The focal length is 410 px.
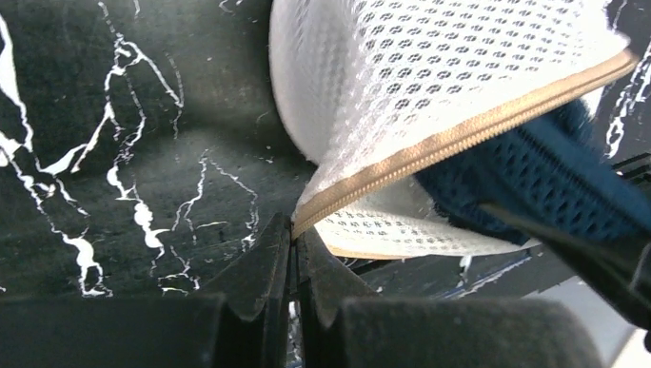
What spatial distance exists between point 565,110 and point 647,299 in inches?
2.67

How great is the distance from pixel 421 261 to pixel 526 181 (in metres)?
0.214

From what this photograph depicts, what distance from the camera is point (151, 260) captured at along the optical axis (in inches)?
8.69

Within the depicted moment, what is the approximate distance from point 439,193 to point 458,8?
7.3 centimetres

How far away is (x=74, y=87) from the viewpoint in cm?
16.9

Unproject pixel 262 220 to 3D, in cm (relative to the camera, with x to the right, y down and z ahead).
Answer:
(-3.8, 2.2, 24.6)

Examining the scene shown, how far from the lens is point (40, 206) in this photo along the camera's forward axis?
18.2 centimetres

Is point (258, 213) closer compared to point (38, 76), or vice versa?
point (38, 76)

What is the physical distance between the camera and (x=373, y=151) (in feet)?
0.355

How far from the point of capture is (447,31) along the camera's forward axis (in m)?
0.111

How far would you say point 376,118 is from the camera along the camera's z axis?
110mm

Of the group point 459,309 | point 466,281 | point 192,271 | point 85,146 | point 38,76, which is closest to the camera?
point 459,309

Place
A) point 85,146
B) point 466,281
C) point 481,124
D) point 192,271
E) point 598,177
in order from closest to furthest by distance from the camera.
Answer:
point 481,124 → point 598,177 → point 85,146 → point 192,271 → point 466,281

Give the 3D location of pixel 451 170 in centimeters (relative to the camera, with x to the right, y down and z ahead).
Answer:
(4.7, -0.5, 15.7)

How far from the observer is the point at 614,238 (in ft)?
0.434

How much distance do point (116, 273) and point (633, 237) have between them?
0.734 ft

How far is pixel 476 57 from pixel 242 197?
157 mm

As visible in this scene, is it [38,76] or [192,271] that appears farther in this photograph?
[192,271]

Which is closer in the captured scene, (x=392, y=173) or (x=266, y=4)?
(x=392, y=173)

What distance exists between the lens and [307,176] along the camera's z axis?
248 mm

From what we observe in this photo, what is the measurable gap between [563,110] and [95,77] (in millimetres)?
180

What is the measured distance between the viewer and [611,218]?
0.131m

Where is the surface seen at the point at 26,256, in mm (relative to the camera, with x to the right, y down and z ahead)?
(-144, 35, 188)
